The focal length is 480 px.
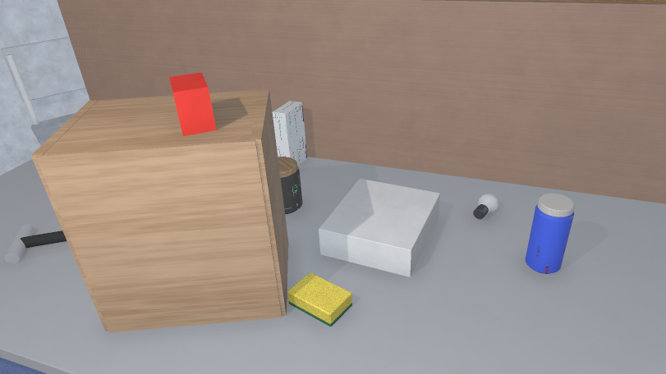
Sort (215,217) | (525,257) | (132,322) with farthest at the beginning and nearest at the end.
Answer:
(525,257) > (132,322) > (215,217)

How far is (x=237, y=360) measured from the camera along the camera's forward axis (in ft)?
2.541

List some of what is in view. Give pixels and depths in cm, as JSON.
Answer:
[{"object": "box", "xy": [380, 226], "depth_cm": 95.5}, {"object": "jar", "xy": [549, 233], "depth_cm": 85.6}, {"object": "bulb", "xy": [485, 206], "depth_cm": 105.9}]

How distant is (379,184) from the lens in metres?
1.095

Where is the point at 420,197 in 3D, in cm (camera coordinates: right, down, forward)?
(19.2, 2.3, 104.1)

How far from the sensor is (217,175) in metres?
0.697

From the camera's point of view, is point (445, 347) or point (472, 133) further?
point (472, 133)

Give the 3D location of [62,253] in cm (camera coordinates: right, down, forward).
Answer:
(-58.6, 14.3, 104.8)

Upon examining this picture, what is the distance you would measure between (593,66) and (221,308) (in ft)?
3.022

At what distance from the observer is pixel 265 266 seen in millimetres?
788

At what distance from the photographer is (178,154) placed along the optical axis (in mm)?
677

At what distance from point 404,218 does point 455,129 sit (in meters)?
0.369

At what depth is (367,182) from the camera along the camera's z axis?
1.107m

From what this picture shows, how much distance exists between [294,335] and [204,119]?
1.271 feet

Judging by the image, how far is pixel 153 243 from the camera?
0.751 meters

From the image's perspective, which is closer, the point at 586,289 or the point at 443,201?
the point at 586,289

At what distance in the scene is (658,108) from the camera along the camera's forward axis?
3.391 ft

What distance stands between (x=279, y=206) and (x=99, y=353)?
15.19 inches
